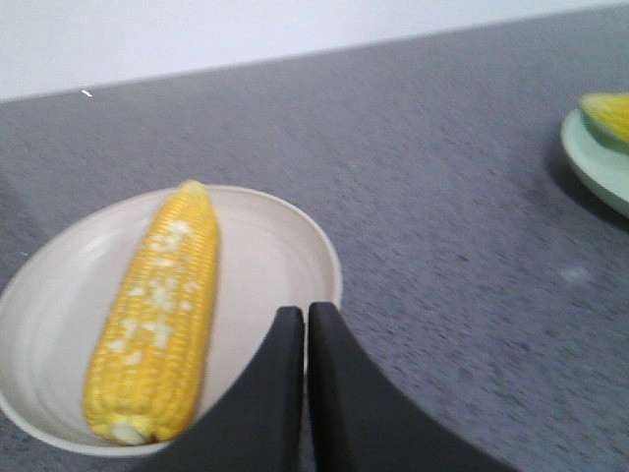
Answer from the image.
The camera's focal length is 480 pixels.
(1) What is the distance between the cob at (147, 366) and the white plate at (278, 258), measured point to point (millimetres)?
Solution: About 111 mm.
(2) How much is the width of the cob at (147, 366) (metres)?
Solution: About 0.047 m.
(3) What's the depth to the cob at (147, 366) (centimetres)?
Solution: About 20.5 cm.
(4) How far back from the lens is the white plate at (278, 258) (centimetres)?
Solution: About 29.7 cm.
